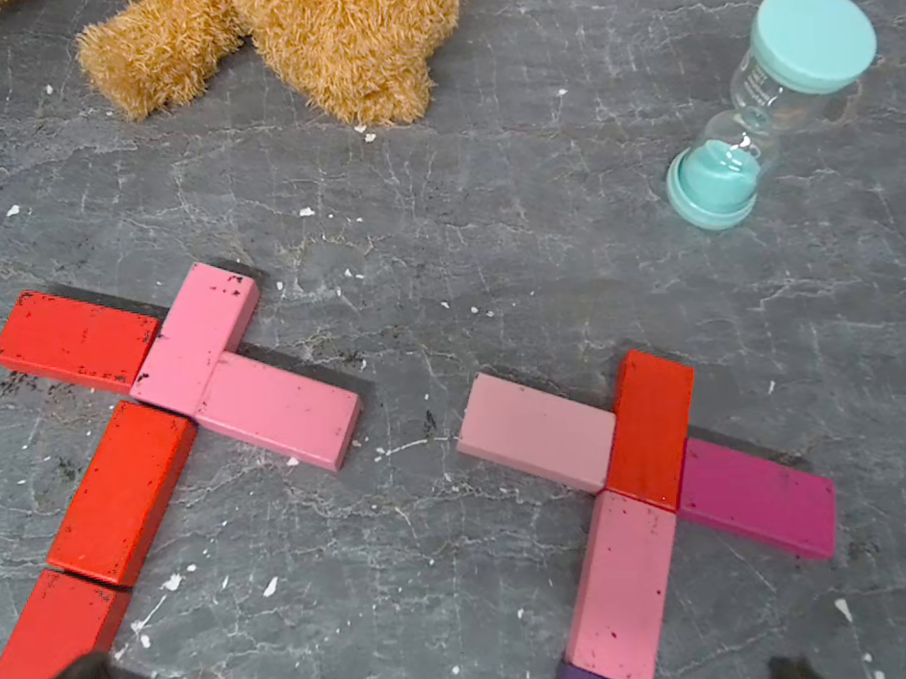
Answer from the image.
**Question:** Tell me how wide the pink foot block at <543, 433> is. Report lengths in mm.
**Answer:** 31

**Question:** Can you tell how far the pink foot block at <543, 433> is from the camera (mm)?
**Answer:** 261

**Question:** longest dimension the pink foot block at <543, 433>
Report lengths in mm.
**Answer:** 60

